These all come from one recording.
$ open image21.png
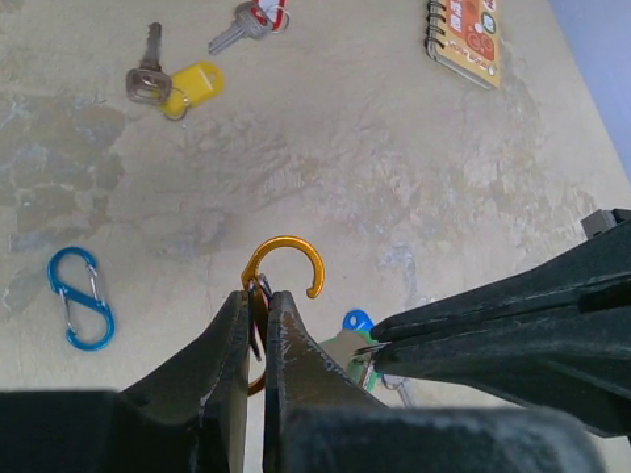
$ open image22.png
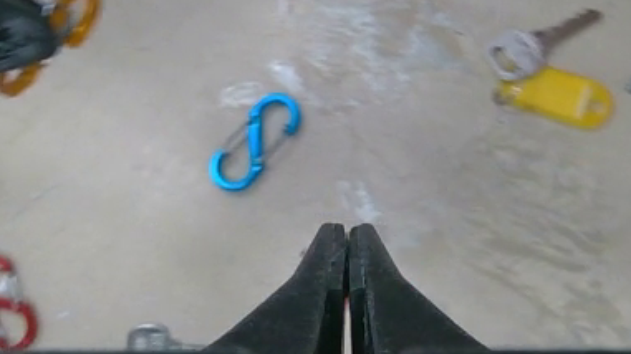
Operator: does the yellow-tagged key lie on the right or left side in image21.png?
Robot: left
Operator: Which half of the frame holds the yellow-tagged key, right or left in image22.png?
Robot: right
